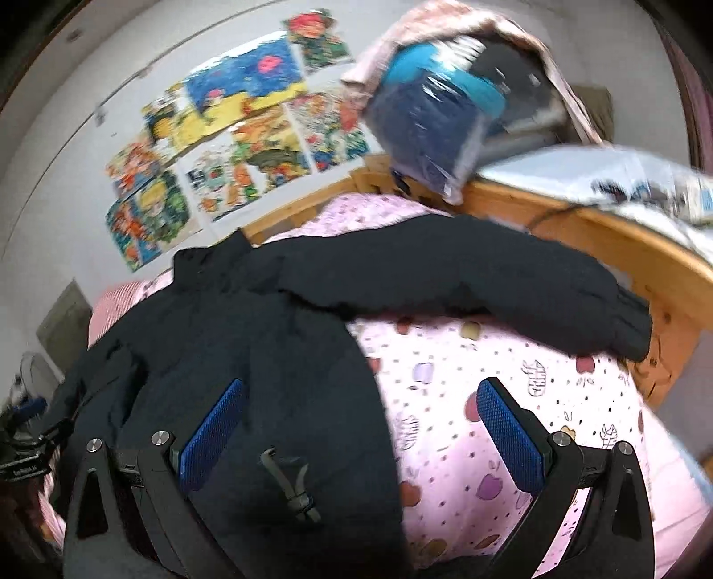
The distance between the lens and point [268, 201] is 109.0 cm.
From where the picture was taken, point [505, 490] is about 10.0 cm away.
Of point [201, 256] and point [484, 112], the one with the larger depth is point [201, 256].
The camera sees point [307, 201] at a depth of 107.5 cm.
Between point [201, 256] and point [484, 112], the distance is 59.6 cm.
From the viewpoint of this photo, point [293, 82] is 85.5 cm away.
